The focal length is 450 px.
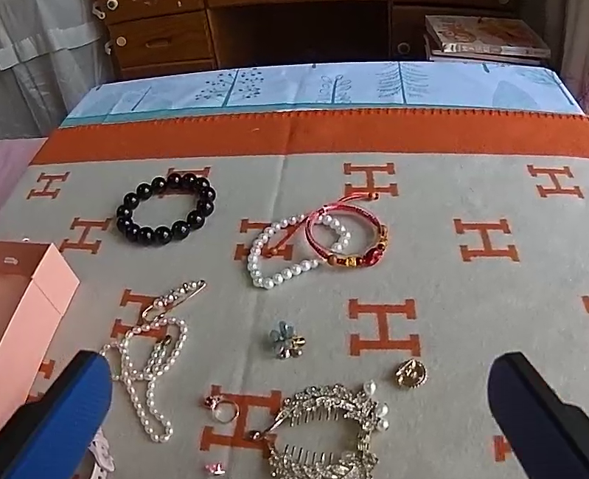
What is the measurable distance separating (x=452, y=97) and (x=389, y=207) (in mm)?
201

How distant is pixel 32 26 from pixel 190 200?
116.2 centimetres

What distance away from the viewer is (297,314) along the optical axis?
12.14 inches

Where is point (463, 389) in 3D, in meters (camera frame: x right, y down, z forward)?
(0.104, 0.093, 0.254)

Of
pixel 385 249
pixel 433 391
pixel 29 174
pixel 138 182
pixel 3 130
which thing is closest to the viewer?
pixel 433 391

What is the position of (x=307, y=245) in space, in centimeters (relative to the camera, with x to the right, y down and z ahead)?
(1.0, 0.5, 34.9)

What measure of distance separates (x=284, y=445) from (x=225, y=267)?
14.8 cm

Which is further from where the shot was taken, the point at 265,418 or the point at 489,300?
the point at 489,300

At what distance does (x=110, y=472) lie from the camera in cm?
24.0

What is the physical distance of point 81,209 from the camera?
1.357 ft

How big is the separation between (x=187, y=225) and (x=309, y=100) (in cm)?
22.5

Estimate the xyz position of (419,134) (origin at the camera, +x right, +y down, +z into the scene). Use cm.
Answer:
(12.4, -10.4, 43.0)

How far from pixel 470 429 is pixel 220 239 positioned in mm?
237

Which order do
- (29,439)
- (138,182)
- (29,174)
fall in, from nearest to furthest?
1. (29,439)
2. (138,182)
3. (29,174)

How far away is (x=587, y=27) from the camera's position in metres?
0.603

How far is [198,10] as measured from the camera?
1122 mm

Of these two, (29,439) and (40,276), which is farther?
(40,276)

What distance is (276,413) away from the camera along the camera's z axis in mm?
260

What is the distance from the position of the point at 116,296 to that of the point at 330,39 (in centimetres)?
119.8

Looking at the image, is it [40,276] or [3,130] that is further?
[3,130]

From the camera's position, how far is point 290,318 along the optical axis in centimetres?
30.7

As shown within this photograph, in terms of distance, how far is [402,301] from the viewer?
0.304 metres

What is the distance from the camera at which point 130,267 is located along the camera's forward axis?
14.02 inches
